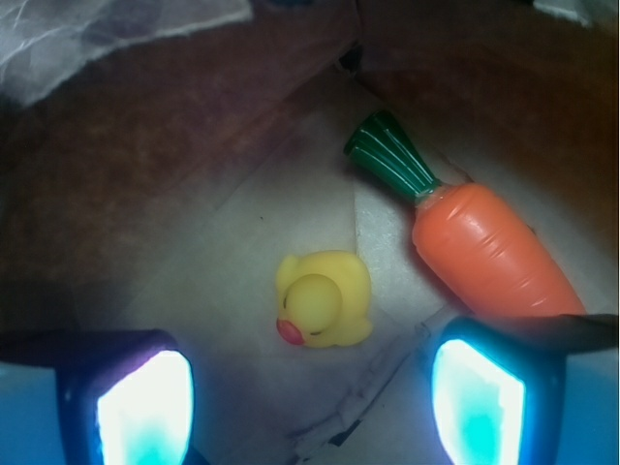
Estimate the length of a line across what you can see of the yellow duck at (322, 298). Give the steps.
True span ≈ 3.1 cm
Opposite edges: (321, 252), (325, 346)
Span in the image = √((325 - 321)² + (346 - 252)²) = 94 px
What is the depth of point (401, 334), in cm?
11.2
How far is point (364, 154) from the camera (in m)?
0.107
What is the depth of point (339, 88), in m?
0.125
